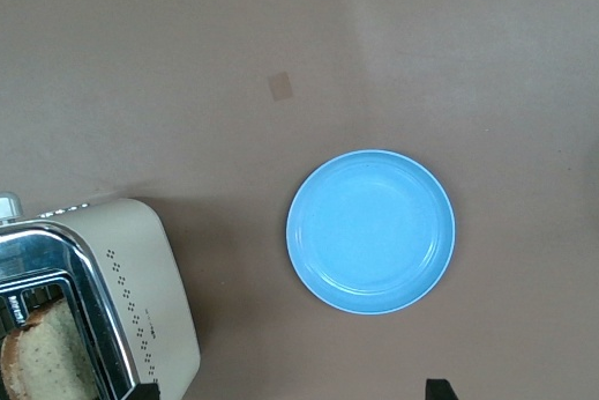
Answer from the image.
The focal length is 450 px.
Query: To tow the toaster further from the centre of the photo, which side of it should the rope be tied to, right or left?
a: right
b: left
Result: b
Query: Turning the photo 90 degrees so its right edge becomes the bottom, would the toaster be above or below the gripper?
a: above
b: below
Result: a
